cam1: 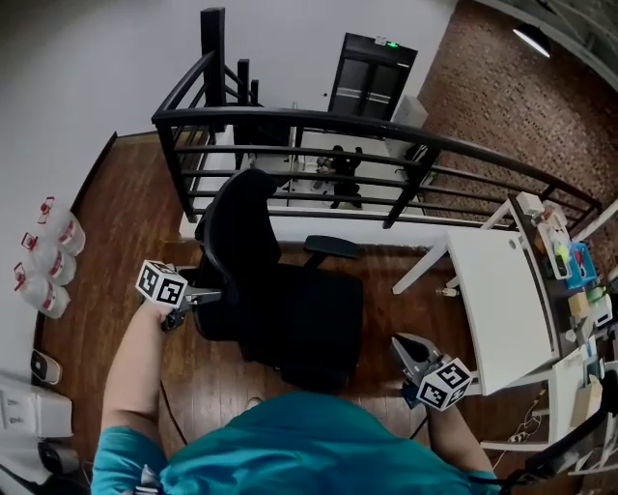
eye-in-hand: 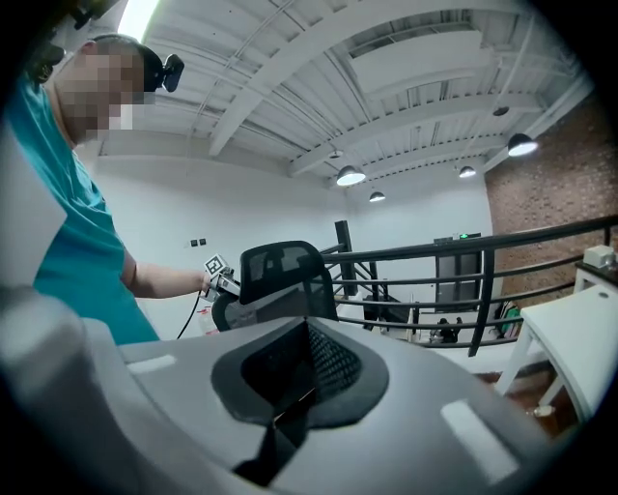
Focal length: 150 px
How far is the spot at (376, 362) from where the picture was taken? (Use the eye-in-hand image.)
about 2.0 in

